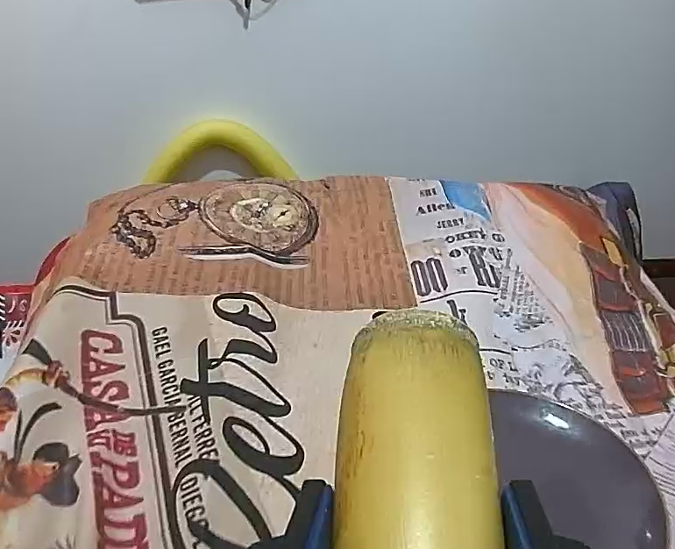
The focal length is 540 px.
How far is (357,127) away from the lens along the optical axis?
1.336 m

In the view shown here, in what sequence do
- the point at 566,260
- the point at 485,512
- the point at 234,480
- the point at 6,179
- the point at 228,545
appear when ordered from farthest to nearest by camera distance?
the point at 6,179 > the point at 566,260 > the point at 234,480 > the point at 228,545 > the point at 485,512

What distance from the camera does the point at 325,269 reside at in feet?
1.735

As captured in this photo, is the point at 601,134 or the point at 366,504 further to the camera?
the point at 601,134

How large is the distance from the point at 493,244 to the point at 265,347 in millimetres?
271

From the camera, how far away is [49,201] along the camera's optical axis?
125.3cm

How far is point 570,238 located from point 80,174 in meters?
1.163

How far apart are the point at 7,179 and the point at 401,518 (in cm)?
143.9

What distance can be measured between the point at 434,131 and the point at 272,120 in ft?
1.375

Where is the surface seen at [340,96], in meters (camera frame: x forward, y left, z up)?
(1.291, 0.003, 0.443)

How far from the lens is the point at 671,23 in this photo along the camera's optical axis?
1.282 metres

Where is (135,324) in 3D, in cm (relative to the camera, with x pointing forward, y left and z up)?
(43.8, 17.3, -3.7)

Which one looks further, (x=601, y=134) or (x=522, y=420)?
(x=601, y=134)

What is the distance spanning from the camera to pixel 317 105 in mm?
1292

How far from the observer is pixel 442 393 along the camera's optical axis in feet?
0.383

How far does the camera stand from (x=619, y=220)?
1.343 metres

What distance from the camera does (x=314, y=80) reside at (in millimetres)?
1260

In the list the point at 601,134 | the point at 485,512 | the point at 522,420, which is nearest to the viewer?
the point at 485,512

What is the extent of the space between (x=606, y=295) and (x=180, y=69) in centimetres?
107.7

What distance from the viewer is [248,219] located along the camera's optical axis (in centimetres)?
56.8

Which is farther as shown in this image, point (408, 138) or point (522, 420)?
point (408, 138)

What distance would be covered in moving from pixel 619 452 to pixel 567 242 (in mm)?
286

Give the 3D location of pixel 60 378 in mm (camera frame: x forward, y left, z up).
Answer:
(355, 207, -67)
